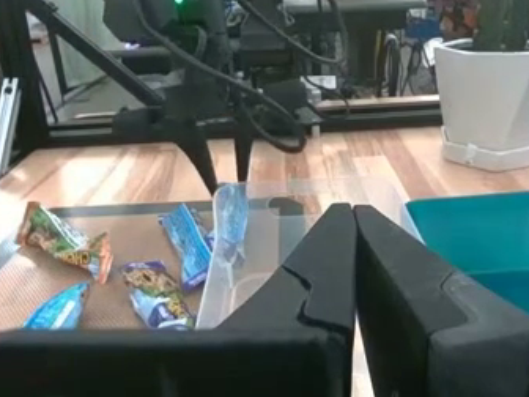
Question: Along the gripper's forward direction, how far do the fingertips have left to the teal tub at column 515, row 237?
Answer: The axial distance from the jaws to the teal tub at column 515, row 237 is 256 millimeters.

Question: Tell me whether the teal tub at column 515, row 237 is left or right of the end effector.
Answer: In this image, the teal tub at column 515, row 237 sits on the gripper's right.

